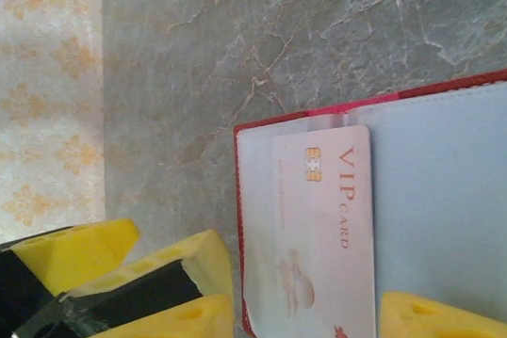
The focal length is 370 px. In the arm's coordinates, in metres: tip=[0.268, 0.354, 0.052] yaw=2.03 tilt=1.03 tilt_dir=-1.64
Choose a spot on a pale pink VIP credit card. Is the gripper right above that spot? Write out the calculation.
Pale pink VIP credit card: at (323, 249)
Spot straight below the gripper: (375, 289)
Offset right in the image ≈ -0.023 m
Offset up in the image ≈ 0.008 m
Image right, in the arm's axes = (cos(yaw), sin(yaw)) = (cos(2.03), sin(2.03)) = (-0.443, 0.896)
Image up, in the arm's axes = (-sin(yaw), cos(yaw)) = (-0.896, -0.443)
Move = offset right × image right + offset up × image up = -0.023 × (-0.443, 0.896) + 0.008 × (-0.896, -0.443) = (0.003, -0.024) m
Goal = tip + move = (0.268, 0.354) + (0.003, -0.024) = (0.271, 0.330) m
Length of the move = √(0.003² + (-0.024)²) = 0.024 m
Lined up (within 0.02 m)? 0.024 ≥ 0.02, so no
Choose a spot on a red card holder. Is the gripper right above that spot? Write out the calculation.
Red card holder: at (469, 184)
Spot straight below the gripper: (375, 289)
Offset right in the image ≈ 0.029 m
Offset up in the image ≈ 0.031 m
Image right, in the arm's axes = (cos(yaw), sin(yaw)) = (cos(2.03), sin(2.03)) = (-0.443, 0.896)
Image up, in the arm's axes = (-sin(yaw), cos(yaw)) = (-0.896, -0.443)
Move = offset right × image right + offset up × image up = 0.029 × (-0.443, 0.896) + 0.031 × (-0.896, -0.443) = (-0.041, 0.012) m
Goal = tip + move = (0.268, 0.354) + (-0.041, 0.012) = (0.227, 0.366) m
Length of the move = √((-0.041)² + 0.012²) = 0.043 m
Lined up (within 0.02 m)? 0.043 ≥ 0.02, so no
